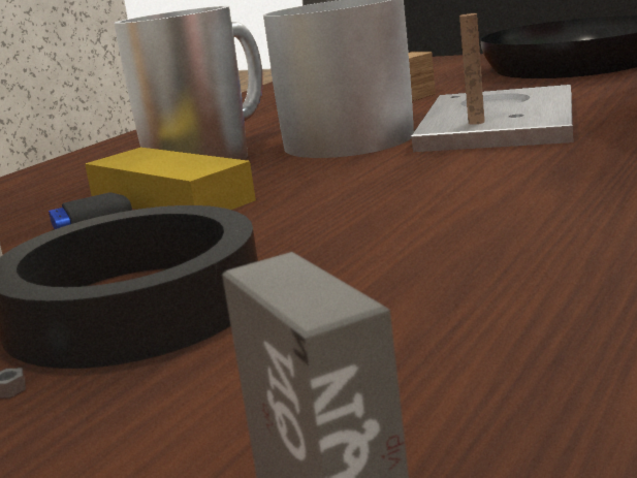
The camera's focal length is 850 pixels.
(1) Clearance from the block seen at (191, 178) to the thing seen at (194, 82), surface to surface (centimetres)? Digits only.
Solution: 1
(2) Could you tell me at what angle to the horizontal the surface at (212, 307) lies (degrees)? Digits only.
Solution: 90
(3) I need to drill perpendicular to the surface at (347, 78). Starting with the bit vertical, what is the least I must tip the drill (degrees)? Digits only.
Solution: 89
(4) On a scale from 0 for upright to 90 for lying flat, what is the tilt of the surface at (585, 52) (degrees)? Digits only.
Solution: 14
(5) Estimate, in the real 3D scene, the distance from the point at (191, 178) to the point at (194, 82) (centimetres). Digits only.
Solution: 10
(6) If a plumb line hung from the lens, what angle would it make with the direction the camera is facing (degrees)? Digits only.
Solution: 71
